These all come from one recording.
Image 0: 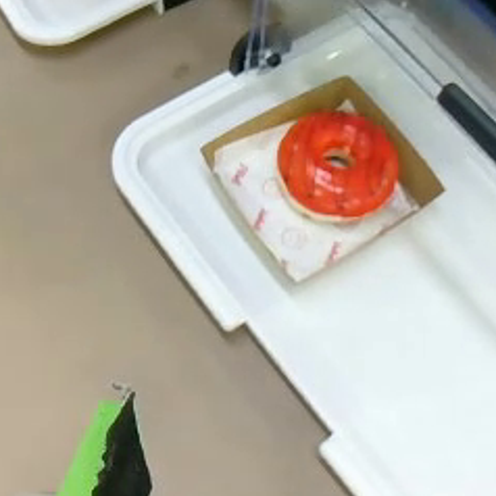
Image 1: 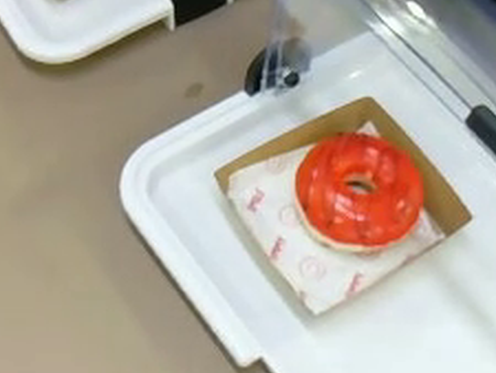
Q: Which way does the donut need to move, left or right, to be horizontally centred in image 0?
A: left
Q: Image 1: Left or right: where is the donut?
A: right
